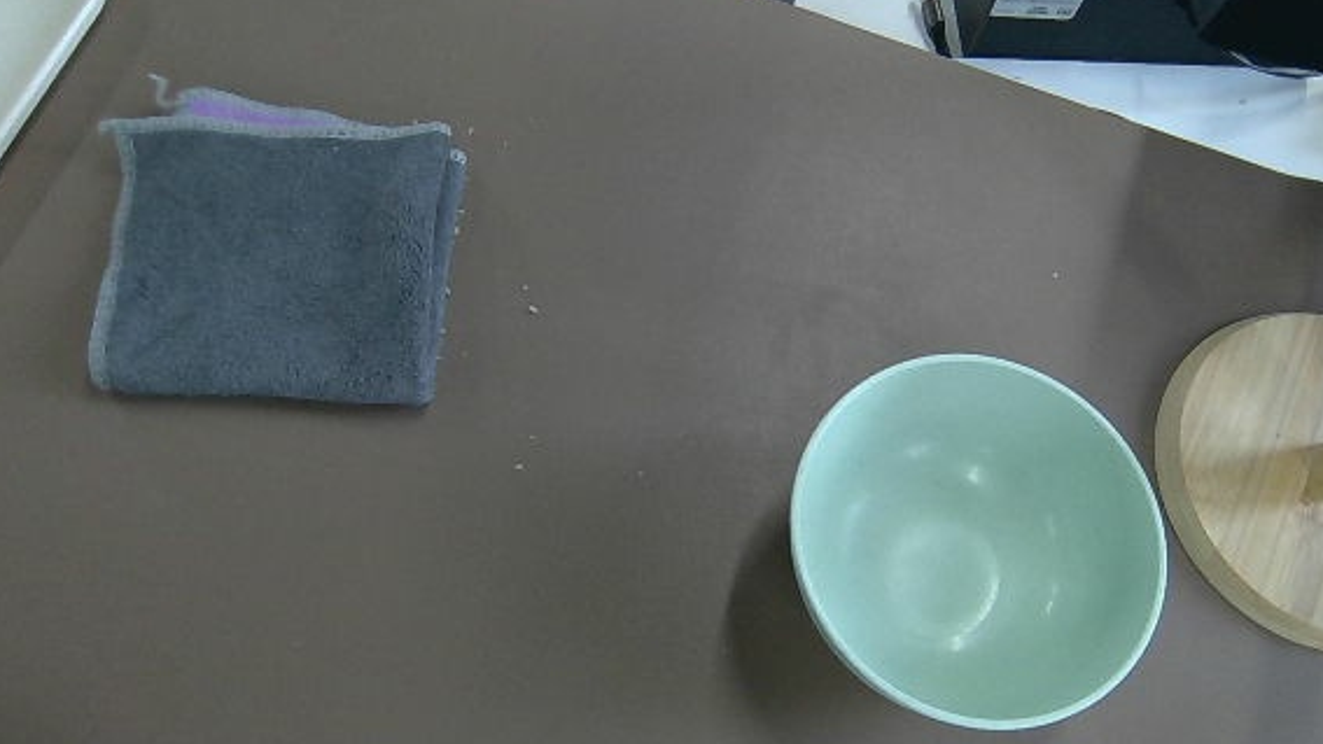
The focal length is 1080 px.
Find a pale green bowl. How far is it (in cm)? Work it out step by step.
Pixel: (981, 535)
Opposite edges: (978, 358), (978, 726)
Size in pixels = 726 - 358 = 368 px
Actual size ≈ 13.2 cm
Depth = focal length · actual size / size in pixels = 1080 · 13.2 / 368 = 38.7 cm
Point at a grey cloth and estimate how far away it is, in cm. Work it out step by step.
Pixel: (281, 250)
Opposite edges: (112, 250), (446, 266)
Size in pixels = √((446 - 112)² + (266 - 250)²) = 334 px
Actual size ≈ 12.4 cm
Depth = focal length · actual size / size in pixels = 1080 · 12.4 / 334 = 40.1 cm
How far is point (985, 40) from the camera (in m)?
0.63
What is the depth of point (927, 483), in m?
0.42
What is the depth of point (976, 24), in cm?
62.0
